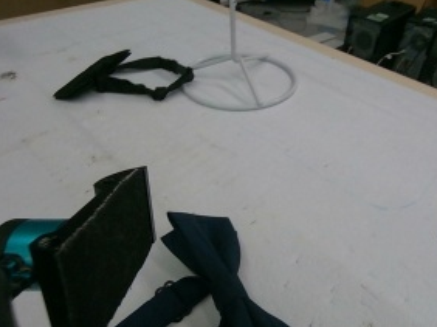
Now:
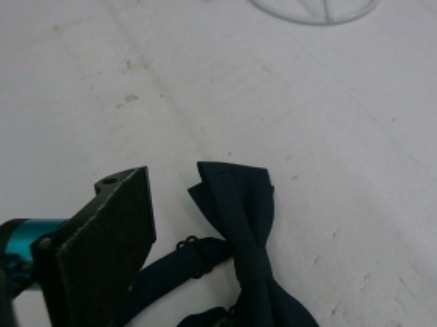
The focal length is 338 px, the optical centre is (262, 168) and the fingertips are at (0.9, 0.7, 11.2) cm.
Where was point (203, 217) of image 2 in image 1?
[178, 261]
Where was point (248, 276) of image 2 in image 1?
[226, 299]
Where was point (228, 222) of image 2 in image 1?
[201, 257]
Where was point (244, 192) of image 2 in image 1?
[211, 234]
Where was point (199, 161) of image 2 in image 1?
[168, 212]
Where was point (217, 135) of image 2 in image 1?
[180, 200]
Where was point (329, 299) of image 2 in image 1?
[304, 316]
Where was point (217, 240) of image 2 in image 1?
[193, 279]
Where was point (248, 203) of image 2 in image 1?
[216, 243]
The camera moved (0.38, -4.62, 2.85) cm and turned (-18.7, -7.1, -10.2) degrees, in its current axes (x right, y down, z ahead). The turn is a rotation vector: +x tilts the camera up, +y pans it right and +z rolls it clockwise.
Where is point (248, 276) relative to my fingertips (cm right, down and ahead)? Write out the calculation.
Same point in image 1: (226, 299)
Lens distortion: small
Corrected for the turn = (226, 299) rotated by (18.7, 7.1, 10.2) degrees = (258, 178)
Parallax in y = 178 - 276 = -98 px
Pixels from centre = 178 - 168 = 10 px
Depth = (focal length * move down - pixels from centre * move ahead) / parallax = (338 * (-4.62) - 10 * 2.85) / (-98) = (-1561.56 - 28.5) / (-98) = -1590.06 / (-98) = 16.2 cm
Right of the camera = (x - centre x) * depth / focal length = (248 - 262) * 16.2 / 338 = -0.7 cm
Down from the camera = (y - centre y) * depth / focal length = (276 - 168) * 16.2 / 338 = 5.2 cm
From the fingertips = (right, down, depth) - fingertips = (-0.7, 5.2, 16.2) - (0.9, 0.7, 11.2) = (-1.6, 4.5, 5.0) cm
Between the fingers? no
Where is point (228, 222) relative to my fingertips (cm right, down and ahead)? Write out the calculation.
Same point in image 1: (201, 257)
Lens distortion: small
Corrected for the turn = (201, 257) rotated by (18.7, 7.1, 10.2) degrees = (240, 137)
Parallax in y = 137 - 222 = -85 px
Pixels from centre = 137 - 168 = -31 px
Depth = (focal length * move down - pixels from centre * move ahead) / parallax = (338 * (-4.62) - (-31) * 2.85) / (-85) = (-1561.56 - (-88.35)) / (-85) = -1473.21 / (-85) = 17.3 cm
Right of the camera = (x - centre x) * depth / focal length = (228 - 262) * 17.3 / 338 = -1.7 cm
Down from the camera = (y - centre y) * depth / focal length = (222 - 168) * 17.3 / 338 = 2.8 cm
From the fingertips = (right, down, depth) - fingertips = (-1.7, 2.8, 17.3) - (0.9, 0.7, 11.2) = (-2.6, 2.1, 6.1) cm
Between the fingers? no
